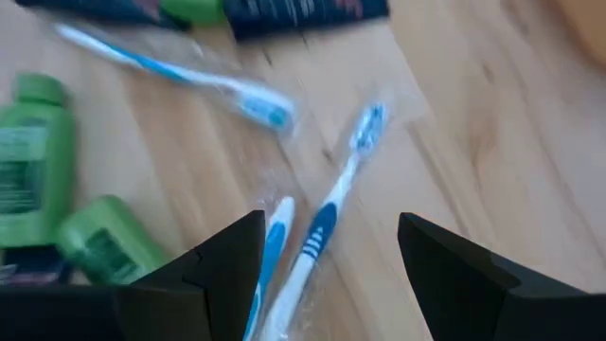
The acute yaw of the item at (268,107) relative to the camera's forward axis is 63 deg.
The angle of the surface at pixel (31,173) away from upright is 77 deg.
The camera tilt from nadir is 8 deg.
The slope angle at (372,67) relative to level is 0 deg.
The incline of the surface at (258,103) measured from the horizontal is 5 deg.
